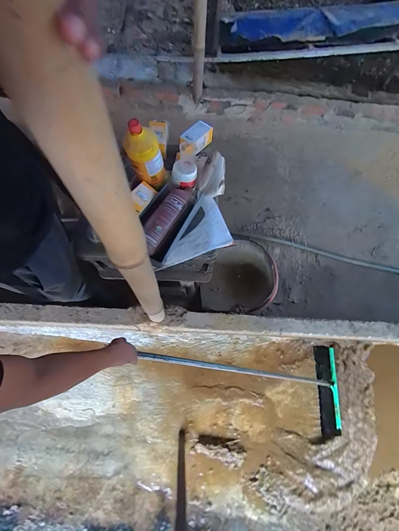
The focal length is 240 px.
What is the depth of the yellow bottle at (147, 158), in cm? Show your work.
Edge pixels: (132, 118), (156, 190)
Actual size ≈ 20.7 cm
Size in pixels = √((156 − 132)² + (190 − 118)²) = 76 px
Depth = focal length × actual size / size in pixels = 240 × 20.7 / 76 = 65.4 cm
